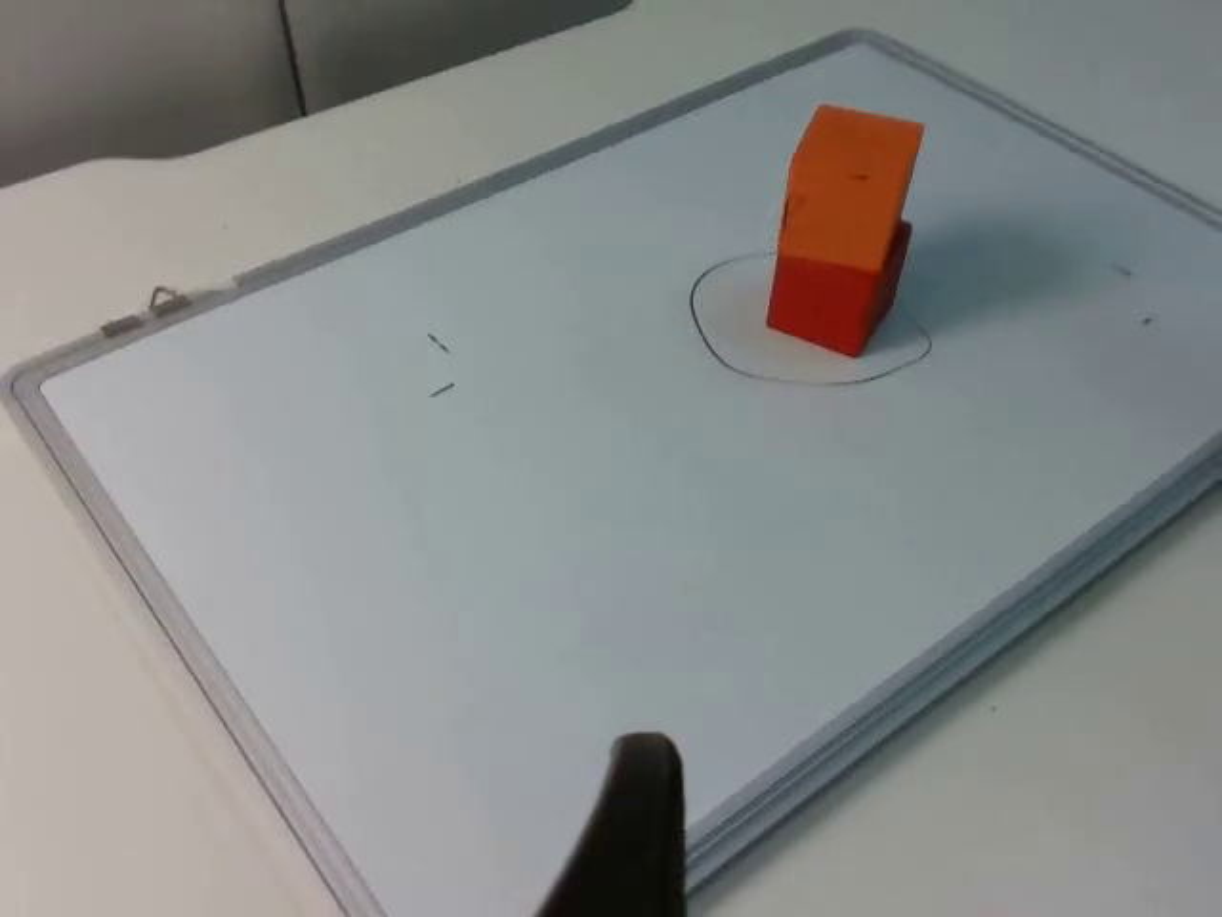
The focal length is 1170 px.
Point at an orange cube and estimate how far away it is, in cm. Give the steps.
Location: (854, 182)
Endpoints: (825, 348), (863, 111)
Size in pixels = √((863 − 825)² + (348 − 111)²) = 240 px
Real size ≈ 11.2 cm
Depth = focal length × real size / size in pixels = 1170 × 11.2 / 240 = 54.6 cm
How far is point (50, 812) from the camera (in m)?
0.42
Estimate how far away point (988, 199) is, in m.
0.68
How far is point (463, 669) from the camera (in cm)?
45.7
